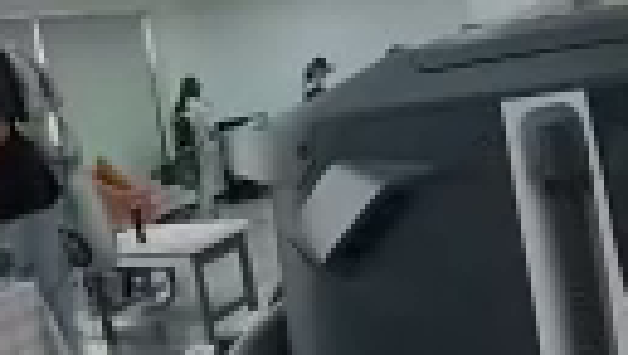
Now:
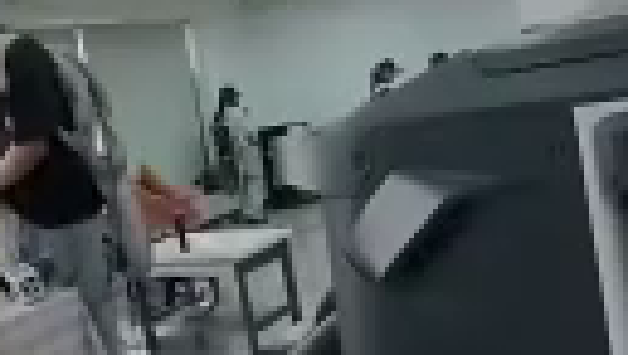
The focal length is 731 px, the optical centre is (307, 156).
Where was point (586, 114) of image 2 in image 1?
[512, 108]
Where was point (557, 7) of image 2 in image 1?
[500, 3]
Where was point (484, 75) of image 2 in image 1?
[419, 71]
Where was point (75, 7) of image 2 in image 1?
out of view
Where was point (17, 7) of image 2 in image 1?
out of view
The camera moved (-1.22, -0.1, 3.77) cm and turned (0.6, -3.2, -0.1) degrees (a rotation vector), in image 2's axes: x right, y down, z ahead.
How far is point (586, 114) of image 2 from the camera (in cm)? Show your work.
Same point in image 1: (512, 108)
Lens distortion: too large to triangulate
Depth by eye: about 56.2 cm
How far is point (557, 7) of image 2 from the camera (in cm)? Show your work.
Same point in image 1: (500, 3)
Lens distortion: too large to triangulate
Depth by eye: about 215.6 cm
